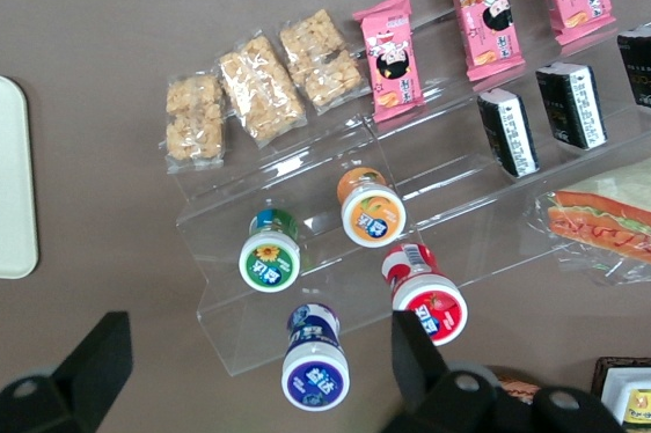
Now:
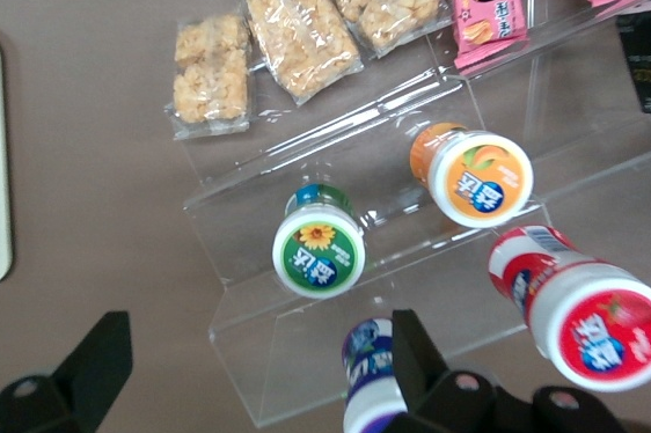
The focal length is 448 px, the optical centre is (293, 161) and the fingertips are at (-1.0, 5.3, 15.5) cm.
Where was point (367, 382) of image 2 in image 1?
[298, 344]
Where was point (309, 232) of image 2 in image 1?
[262, 251]
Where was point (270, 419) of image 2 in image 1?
[240, 370]
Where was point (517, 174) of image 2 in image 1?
[395, 214]
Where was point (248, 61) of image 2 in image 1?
[222, 113]
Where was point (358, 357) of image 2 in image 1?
[295, 329]
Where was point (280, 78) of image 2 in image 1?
[247, 126]
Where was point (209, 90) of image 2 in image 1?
[193, 137]
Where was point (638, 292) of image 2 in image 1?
[447, 292]
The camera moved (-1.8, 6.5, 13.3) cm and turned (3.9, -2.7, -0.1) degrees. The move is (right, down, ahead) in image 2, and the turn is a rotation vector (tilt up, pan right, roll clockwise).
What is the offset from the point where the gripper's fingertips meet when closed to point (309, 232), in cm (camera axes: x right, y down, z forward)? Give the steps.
Match in image 1: (262, 251)
Lens distortion: small
Without the rotation = (262, 251) rotated by (-3.9, 2.7, 0.1) degrees = (283, 283)
Shift in y = 283 − 232 = 51 px
Pixels from centre = 283 − 161 = 122 px
Depth = (focal length × move down − pixels from centre × move ahead) / shift = (448 × 6.5 − 122 × 13.3) / 51 = (2912 − 1622.6) / 51 = 1289.4 / 51 = 25.3 cm
Right of the camera = (x − centre x) × depth / focal length = (309 − 293) × 25.3 / 448 = 0.9 cm
Down from the camera = (y − centre y) × depth / focal length = (232 − 161) × 25.3 / 448 = 4.0 cm
Offset = (right, down, depth) − fingertips = (0.9, 4.0, 25.3) − (-1.0, 5.3, 15.5) = (1.9, -1.3, 9.8) cm
Between the fingers? no
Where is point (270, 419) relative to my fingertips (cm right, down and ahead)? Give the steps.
Match in image 1: (240, 370)
Lens distortion: small
Without the rotation = (240, 370) rotated by (-3.9, 2.7, 0.1) degrees = (259, 407)
Shift in y = 407 − 419 = -12 px
Pixels from centre = 407 − 161 = 246 px
Depth = (focal length × move down − pixels from centre × move ahead) / shift = (448 × 6.5 − 246 × 13.3) / (-12) = (2912 − 3271.8) / (-12) = -359.8 / (-12) = 30.0 cm
Right of the camera ≈ -1.6 cm
Down from the camera ≈ 17.5 cm
Offset = (right, down, depth) − fingertips = (-1.6, 17.5, 30.0) − (-1.0, 5.3, 15.5) = (-0.6, 12.2, 14.5) cm
Between the fingers? no
